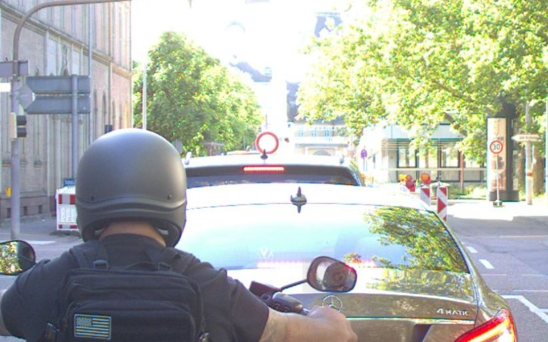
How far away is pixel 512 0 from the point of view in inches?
2827

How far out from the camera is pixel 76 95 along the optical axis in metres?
65.0

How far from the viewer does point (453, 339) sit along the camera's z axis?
9.24 meters

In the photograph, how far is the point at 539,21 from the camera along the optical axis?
71385 mm
